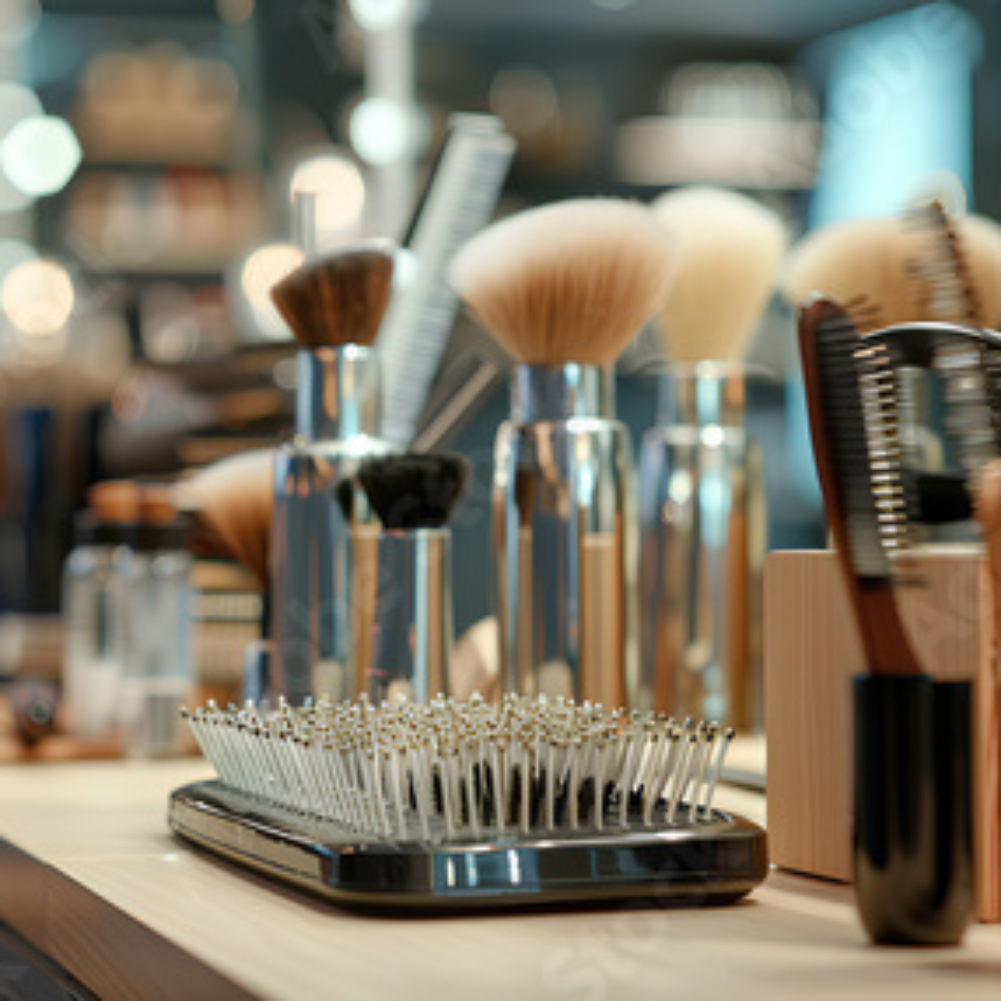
[INFO] the white bristle brush located at (463, 768) len: 15 centimeters
[INFO] the white bristle brush located at (463, 768) depth value: 87 centimeters
[INFO] camera-to-wooden block holder located at (950, 656) distance: 86 centimeters
[INFO] the black comb located at (859, 470) to the wooden block holder located at (950, 656) dist: 9 centimeters
